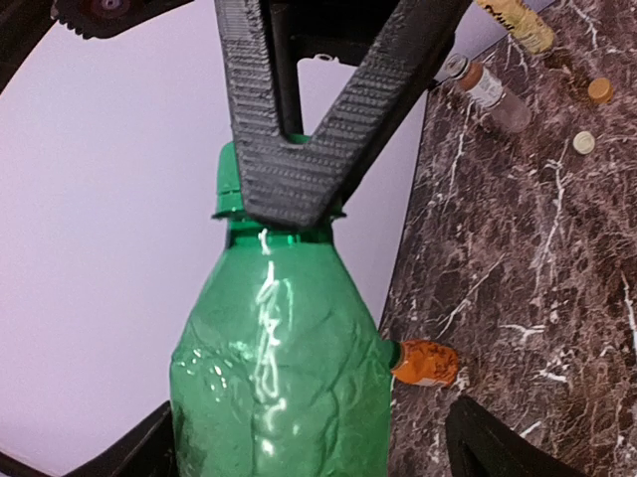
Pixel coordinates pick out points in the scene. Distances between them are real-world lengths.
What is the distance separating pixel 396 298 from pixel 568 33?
60.9 centimetres

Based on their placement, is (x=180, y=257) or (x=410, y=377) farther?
(x=180, y=257)

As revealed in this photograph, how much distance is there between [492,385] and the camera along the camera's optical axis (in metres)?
0.367

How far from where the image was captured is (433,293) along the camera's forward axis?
55.2cm

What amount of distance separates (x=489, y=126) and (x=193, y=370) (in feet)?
2.154

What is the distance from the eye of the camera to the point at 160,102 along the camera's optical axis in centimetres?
60.6

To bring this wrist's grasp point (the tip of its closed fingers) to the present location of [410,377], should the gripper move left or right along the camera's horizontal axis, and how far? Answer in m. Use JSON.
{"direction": "right", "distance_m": 0.130}

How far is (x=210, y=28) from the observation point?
0.673 meters

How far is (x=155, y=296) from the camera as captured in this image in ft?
1.798

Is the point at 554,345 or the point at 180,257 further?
the point at 180,257

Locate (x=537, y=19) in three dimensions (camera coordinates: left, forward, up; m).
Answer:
(-0.388, 0.406, 0.375)

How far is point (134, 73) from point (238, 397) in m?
0.741

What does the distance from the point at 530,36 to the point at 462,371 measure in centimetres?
55.4

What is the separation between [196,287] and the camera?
577mm

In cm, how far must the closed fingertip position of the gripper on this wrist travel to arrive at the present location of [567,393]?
34.1

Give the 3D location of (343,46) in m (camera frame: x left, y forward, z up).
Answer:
(-0.011, 0.101, 0.064)

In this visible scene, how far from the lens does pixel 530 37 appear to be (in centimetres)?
42.6

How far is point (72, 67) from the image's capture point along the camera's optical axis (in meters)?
0.540

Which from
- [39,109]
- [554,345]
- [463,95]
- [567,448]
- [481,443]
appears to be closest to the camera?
[481,443]

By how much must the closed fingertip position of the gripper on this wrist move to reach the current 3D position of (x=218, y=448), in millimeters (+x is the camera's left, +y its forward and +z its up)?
(23, -28, 8)

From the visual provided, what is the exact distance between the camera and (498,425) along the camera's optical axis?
69 millimetres

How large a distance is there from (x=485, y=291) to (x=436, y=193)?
0.269 meters

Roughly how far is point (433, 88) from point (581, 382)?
831 mm

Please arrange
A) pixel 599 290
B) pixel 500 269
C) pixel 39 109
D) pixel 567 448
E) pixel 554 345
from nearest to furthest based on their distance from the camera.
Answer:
pixel 567 448 → pixel 599 290 → pixel 554 345 → pixel 500 269 → pixel 39 109

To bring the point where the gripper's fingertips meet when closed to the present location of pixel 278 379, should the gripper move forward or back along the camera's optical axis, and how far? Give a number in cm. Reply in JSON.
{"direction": "back", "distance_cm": 2.8}

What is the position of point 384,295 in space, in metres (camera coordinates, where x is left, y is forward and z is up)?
(-0.158, 0.707, -0.119)

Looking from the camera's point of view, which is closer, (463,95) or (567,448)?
(567,448)
